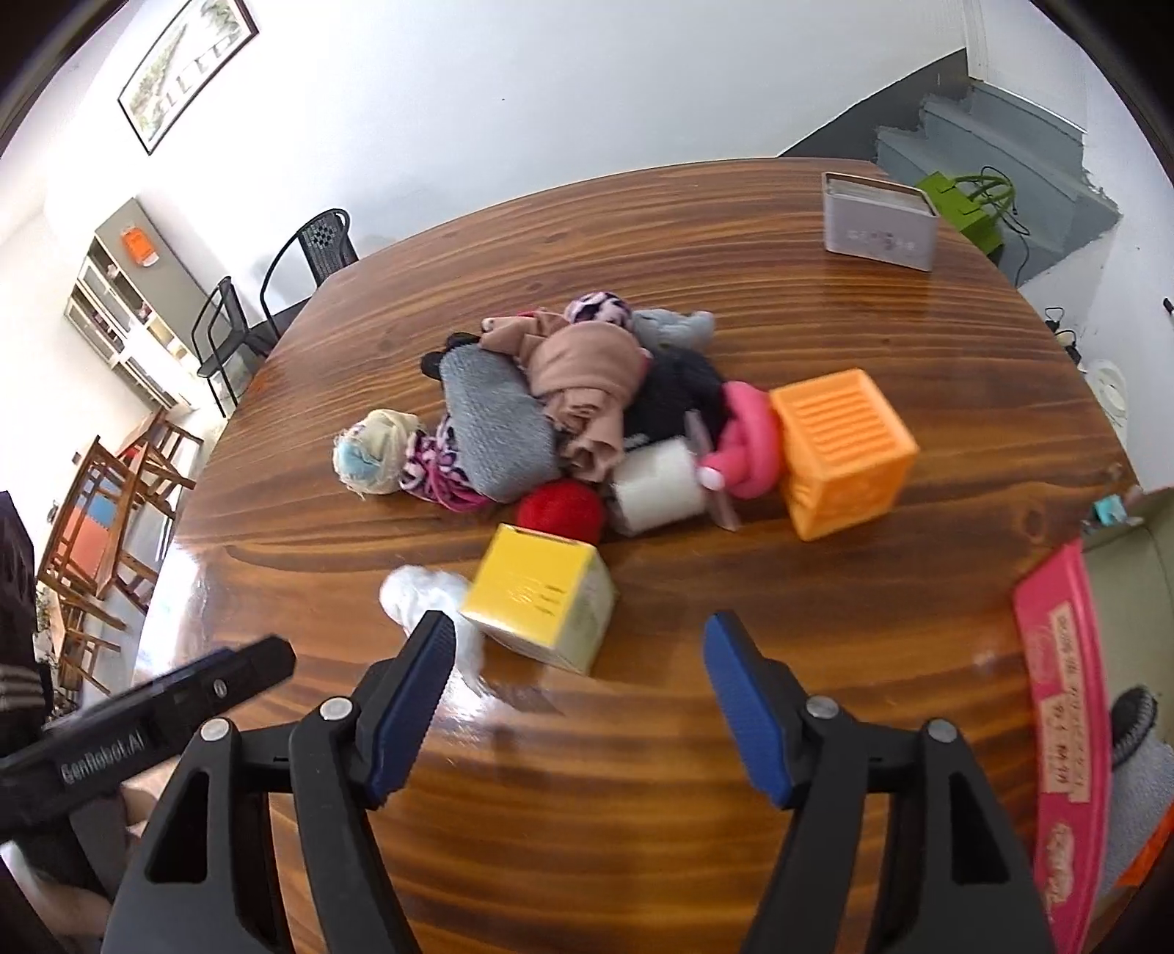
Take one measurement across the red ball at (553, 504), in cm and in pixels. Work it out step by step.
Physical span ~ 4.0 cm
Opposite edges: (524, 497), (605, 517)
Apparent span = sqrt((605 - 524)**2 + (517 - 497)**2) = 83 px
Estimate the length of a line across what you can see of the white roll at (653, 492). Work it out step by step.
Physical span ~ 3.8 cm
Opposite edges: (639, 448), (664, 525)
Apparent span = sqrt((664 - 639)**2 + (525 - 448)**2) = 81 px
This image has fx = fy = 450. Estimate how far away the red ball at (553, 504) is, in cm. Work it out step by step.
Depth = focal length * physical span / apparent span = 450 * 4.0 / 83 = 21.7 cm
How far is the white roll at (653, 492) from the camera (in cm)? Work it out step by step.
Depth = focal length * physical span / apparent span = 450 * 3.8 / 81 = 21.1 cm
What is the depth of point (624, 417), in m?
0.226
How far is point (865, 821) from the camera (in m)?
0.123
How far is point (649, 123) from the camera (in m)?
1.239
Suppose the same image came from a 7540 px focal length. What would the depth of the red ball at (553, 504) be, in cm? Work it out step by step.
Depth = focal length * physical span / apparent span = 7540 * 4.0 / 83 = 363.4 cm
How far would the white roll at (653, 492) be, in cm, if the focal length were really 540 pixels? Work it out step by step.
Depth = focal length * physical span / apparent span = 540 * 3.8 / 81 = 25.3 cm
